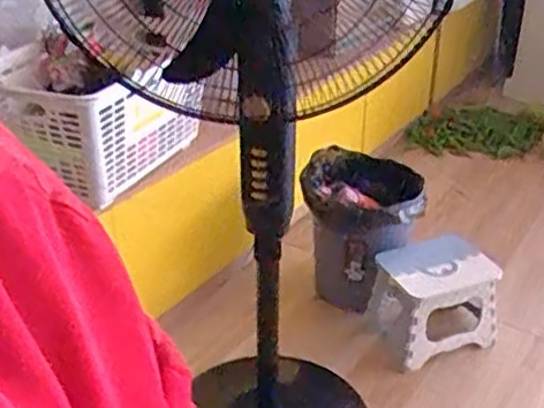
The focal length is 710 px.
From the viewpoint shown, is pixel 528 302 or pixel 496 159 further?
pixel 496 159

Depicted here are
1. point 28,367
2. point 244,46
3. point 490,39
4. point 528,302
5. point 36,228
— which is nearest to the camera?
point 28,367

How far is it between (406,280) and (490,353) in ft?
0.837

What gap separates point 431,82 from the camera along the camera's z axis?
7.566 feet

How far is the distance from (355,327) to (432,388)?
21.1 centimetres

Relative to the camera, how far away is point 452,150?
219.6 cm

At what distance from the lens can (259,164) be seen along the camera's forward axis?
3.307 feet

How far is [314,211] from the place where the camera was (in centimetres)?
158.2

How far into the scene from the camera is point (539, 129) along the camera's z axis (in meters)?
2.130

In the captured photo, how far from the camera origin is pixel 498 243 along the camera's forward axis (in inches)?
76.80

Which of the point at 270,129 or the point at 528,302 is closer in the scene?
the point at 270,129

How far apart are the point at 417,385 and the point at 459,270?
0.815ft

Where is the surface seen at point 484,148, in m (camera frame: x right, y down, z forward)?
(0.646, -0.170, 2.154)

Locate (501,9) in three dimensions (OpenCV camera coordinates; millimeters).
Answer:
(779, -658, 2408)

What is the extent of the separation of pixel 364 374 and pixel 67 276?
124.6 cm

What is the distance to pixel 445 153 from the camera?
2.181 meters

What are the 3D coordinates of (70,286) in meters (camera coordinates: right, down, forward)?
(-0.078, 0.032, 0.278)

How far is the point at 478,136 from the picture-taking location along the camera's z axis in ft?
7.223

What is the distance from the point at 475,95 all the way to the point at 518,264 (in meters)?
0.712

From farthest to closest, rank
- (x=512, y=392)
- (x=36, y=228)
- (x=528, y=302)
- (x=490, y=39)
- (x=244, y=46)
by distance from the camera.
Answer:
(x=490, y=39) → (x=528, y=302) → (x=512, y=392) → (x=244, y=46) → (x=36, y=228)

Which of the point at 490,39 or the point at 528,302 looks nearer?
the point at 528,302

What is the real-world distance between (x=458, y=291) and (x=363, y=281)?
0.221m

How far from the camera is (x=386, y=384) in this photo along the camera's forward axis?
1.432 meters
